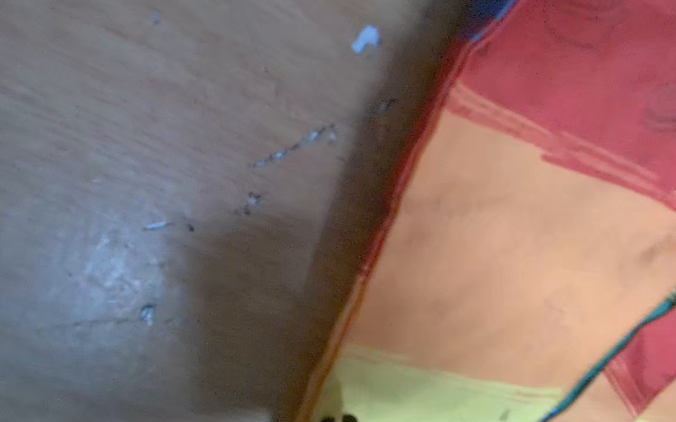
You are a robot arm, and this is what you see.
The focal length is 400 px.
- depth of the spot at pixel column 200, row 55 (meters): 0.08
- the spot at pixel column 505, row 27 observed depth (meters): 0.09
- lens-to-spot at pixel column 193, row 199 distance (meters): 0.09
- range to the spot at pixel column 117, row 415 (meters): 0.09
